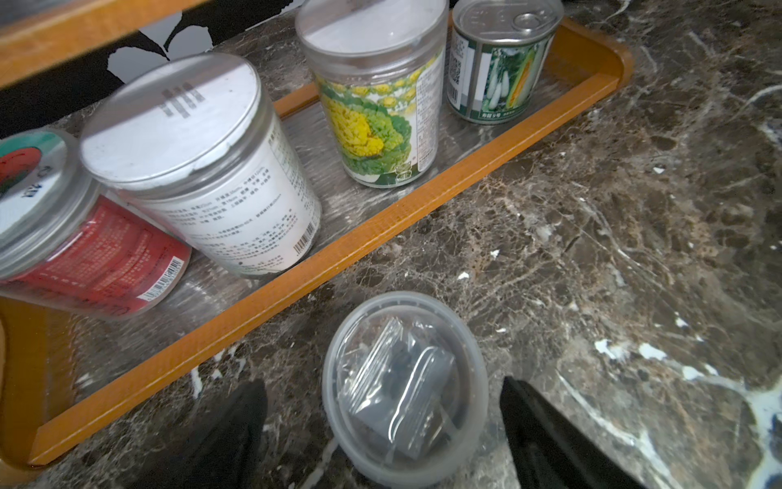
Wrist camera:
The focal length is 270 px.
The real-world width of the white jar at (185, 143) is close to eighty-two millimetres.
